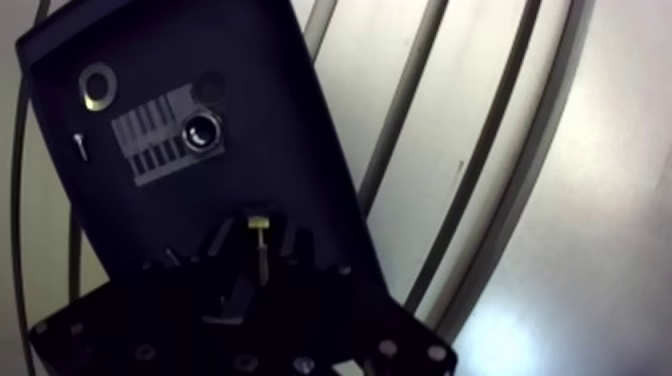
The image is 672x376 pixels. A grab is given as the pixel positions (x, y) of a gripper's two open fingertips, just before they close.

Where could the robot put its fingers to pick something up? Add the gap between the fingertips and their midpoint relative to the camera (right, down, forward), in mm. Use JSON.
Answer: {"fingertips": [[192, 188], [224, 68]], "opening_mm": 59, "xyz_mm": [-57, -31, 167]}

